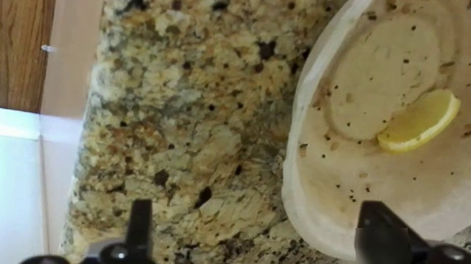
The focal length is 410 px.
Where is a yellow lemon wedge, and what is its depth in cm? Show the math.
Position in the image: (423, 119)
Edges: (408, 106), (431, 139)
Size in pixels = √((431 − 408)² + (139 − 106)²) = 40 px
True size ≈ 2.8 cm
Depth = focal length × true size / size in pixels = 410 × 2.8 / 40 = 28.7 cm
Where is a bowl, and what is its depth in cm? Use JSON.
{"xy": [425, 36], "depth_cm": 26.2}
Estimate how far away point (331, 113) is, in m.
0.271
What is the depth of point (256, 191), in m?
0.287
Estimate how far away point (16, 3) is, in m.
1.090
